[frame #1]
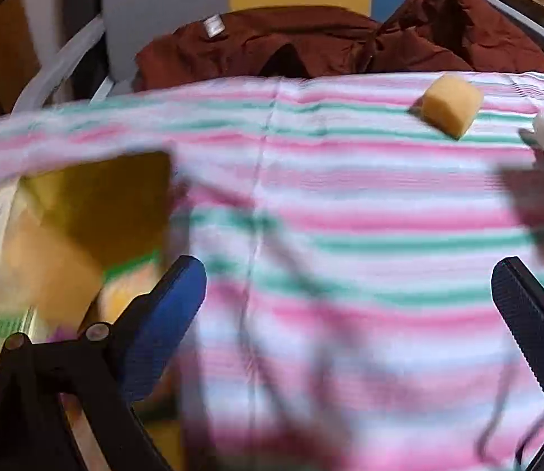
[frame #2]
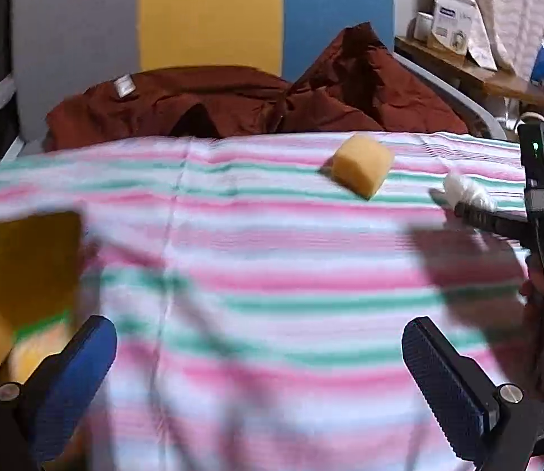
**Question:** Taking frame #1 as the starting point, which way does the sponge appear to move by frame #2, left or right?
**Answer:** Left.

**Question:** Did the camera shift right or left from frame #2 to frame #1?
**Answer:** Left.

